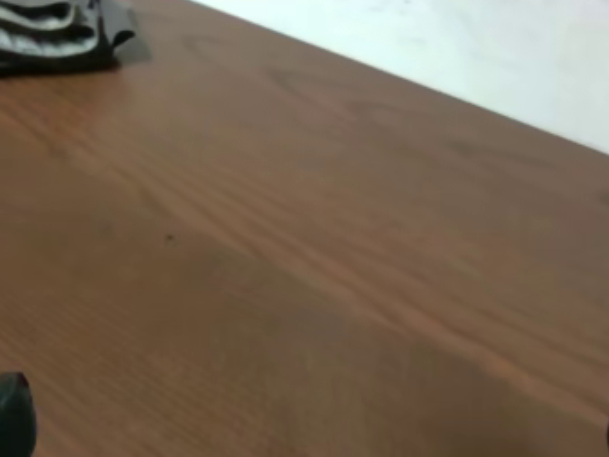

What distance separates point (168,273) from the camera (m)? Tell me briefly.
Its depth is about 0.348 m.
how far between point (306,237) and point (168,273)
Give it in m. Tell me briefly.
Looks like 0.096 m.
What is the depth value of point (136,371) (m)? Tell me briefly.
Its depth is about 0.293 m.
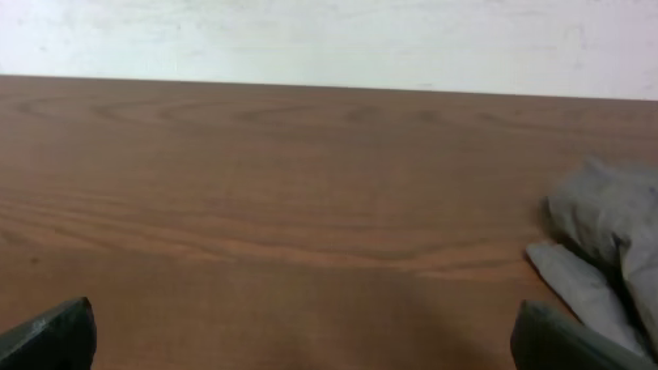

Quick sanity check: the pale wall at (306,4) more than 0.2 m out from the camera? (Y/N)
Y
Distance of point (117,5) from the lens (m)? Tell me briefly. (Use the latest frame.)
It's about 0.558 m away.
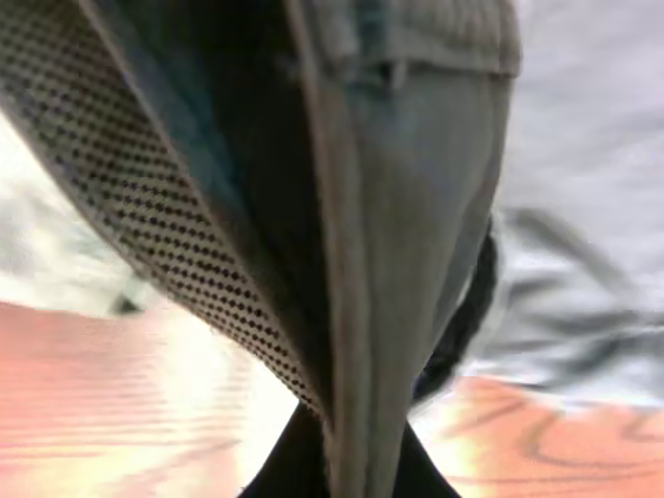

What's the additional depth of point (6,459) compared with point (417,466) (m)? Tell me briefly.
Point (6,459) is farther by 0.242 m.
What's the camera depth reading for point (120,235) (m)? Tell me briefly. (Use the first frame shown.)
Depth: 0.368 m.
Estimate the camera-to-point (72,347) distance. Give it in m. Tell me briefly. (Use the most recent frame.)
About 0.295 m from the camera.
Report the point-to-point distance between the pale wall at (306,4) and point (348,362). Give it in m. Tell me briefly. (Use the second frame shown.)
Straight line: 0.445 m.
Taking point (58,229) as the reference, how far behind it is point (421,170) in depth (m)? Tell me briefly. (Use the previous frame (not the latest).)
by 0.092 m
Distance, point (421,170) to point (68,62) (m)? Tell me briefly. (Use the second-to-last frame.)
Roughly 0.543 m in a straight line.
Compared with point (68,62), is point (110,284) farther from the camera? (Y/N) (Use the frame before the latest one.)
N
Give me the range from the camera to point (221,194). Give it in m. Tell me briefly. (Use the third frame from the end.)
0.417 m from the camera.
